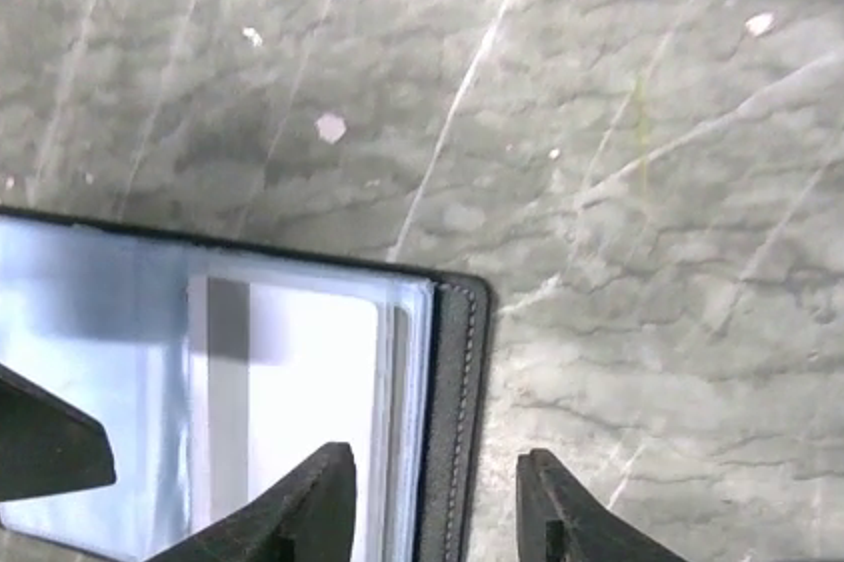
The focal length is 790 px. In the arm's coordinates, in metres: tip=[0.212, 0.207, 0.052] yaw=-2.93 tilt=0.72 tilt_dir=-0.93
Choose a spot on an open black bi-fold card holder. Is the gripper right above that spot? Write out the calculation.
Open black bi-fold card holder: pixel (213, 415)
Where the gripper would land: (516, 397)
Error right in the image ≈ -0.081 m
Error up in the image ≈ -0.010 m
Image right, in the arm's axes = (cos(yaw), sin(yaw)) = (cos(-2.93), sin(-2.93)) = (-0.978, -0.210)
Image up, in the arm's axes = (-sin(yaw), cos(yaw)) = (0.210, -0.978)
Move = error right × image right + error up × image up = -0.081 × (-0.978, -0.210) + (-0.010) × (0.210, -0.978) = (0.077, 0.027) m
Goal = tip + move = (0.212, 0.207) + (0.077, 0.027) = (0.289, 0.234) m
Distance to move = √(0.077² + 0.027²) = 0.082 m
Lined up (within 0.02 m)? 0.082 ≥ 0.02, so no
